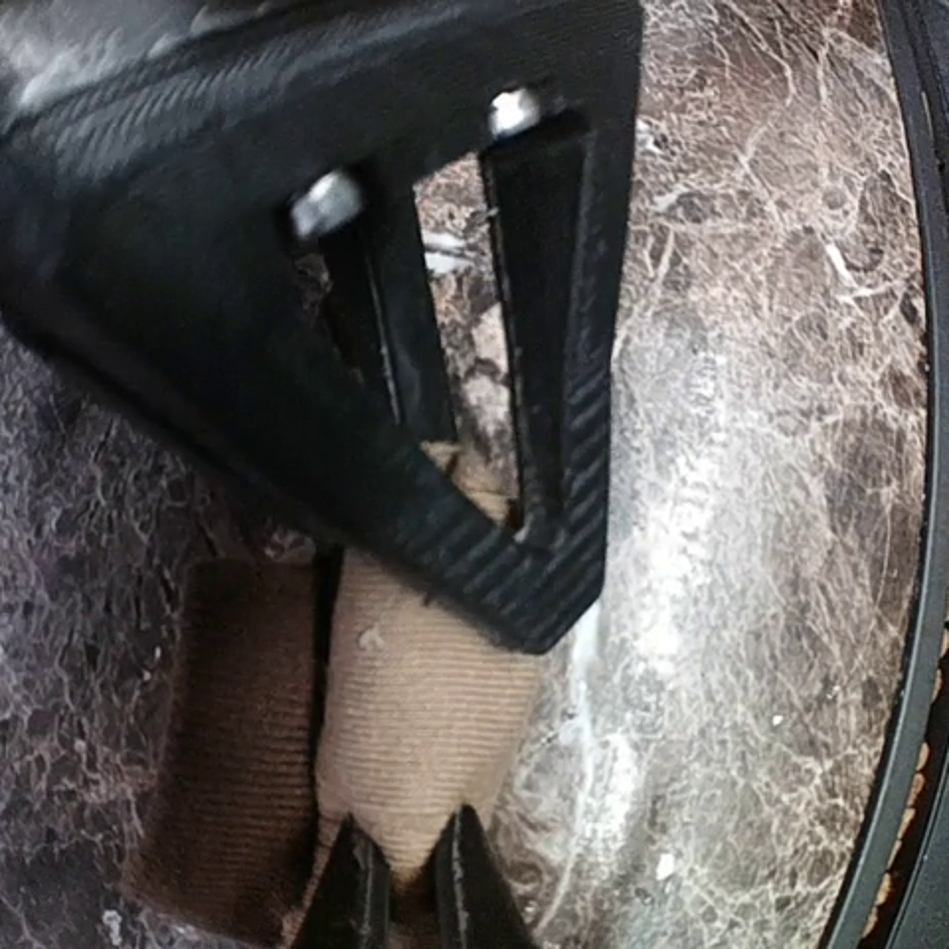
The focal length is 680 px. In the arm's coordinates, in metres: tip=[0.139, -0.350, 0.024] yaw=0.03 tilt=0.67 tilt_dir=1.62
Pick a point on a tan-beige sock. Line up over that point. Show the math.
Tan-beige sock: pixel (424, 671)
Spot straight below the gripper: (412, 836)
Error right in the picture: about 0.002 m
Error up in the picture: about 0.027 m
Picture right, in the arm's axes = (cos(yaw), sin(yaw)) = (cos(0.03), sin(0.03)) = (1.000, 0.030)
Picture up, in the arm's axes = (-sin(yaw), cos(yaw)) = (-0.030, 1.000)
Move = error right * picture right + error up * picture up = 0.002 * (1.000, 0.030) + 0.027 * (-0.030, 1.000) = (0.001, 0.027) m
Target = tip + move = (0.139, -0.350) + (0.001, 0.027) = (0.140, -0.323) m
Distance to move = sqrt(0.001^2 + 0.027^2) = 0.027 m
Lined up to begin with (within 0.02 m)? 0.027 >= 0.02, so no
